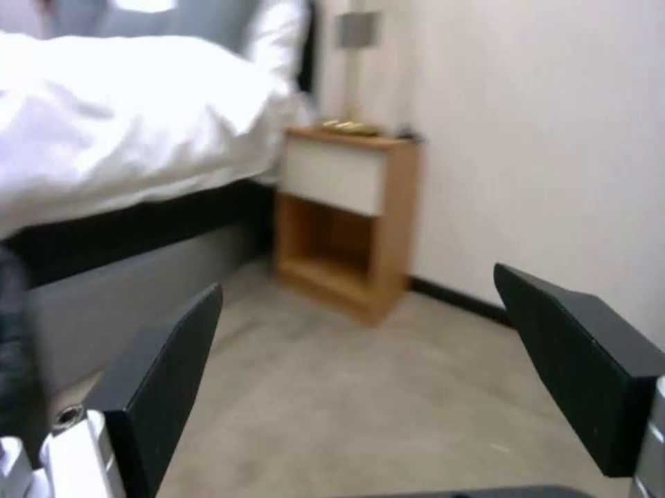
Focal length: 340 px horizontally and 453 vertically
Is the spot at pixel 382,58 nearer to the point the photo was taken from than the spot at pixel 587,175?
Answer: no
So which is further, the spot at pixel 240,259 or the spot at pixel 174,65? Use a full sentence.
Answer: Between the spot at pixel 240,259 and the spot at pixel 174,65, the object deeper in the scene is the spot at pixel 240,259.
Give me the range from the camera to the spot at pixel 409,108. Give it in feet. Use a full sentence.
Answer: Measured from the camera, the spot at pixel 409,108 is 4.0 ft away.
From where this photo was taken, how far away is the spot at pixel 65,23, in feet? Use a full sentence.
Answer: The distance between the camera and the spot at pixel 65,23 comes out to 5.3 ft.
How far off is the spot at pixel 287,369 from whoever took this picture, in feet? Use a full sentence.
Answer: The estimated depth of the spot at pixel 287,369 from the camera is 2.9 ft.
